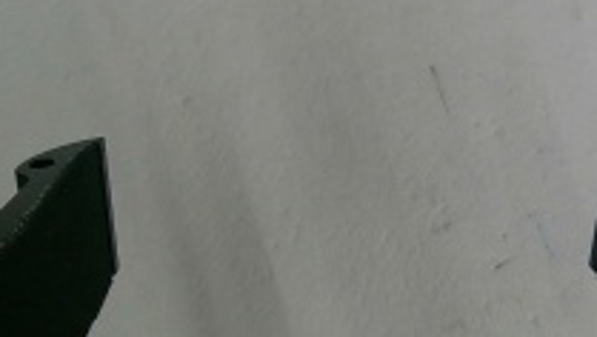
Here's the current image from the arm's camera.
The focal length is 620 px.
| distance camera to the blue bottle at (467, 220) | no blue bottle visible |
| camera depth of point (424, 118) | 17.8 centimeters |
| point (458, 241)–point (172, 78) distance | 9.2 centimeters |
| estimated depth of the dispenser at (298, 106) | dispenser not found |
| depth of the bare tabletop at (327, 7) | 17.5 centimeters |
